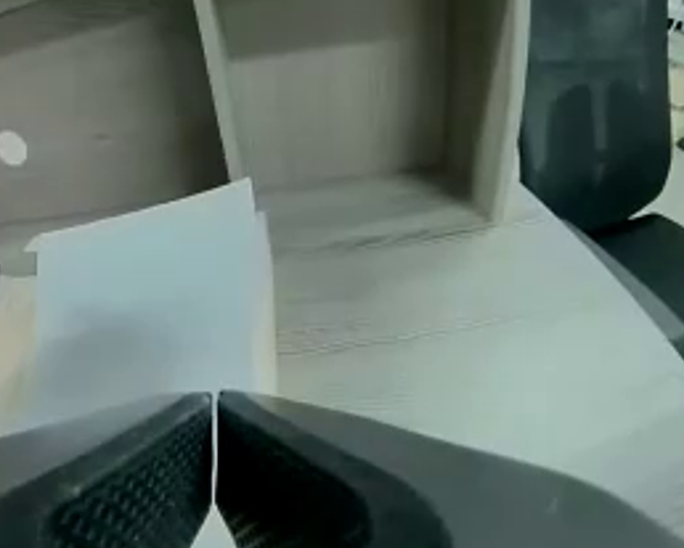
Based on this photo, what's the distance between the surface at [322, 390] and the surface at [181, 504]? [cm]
roughly 19.4 cm

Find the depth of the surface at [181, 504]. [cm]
roughly 9.4 cm

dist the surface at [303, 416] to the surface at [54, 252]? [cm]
roughly 32.1 cm

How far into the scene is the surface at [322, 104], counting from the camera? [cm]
roughly 43.1 cm

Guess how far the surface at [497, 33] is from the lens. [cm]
roughly 32.1 cm

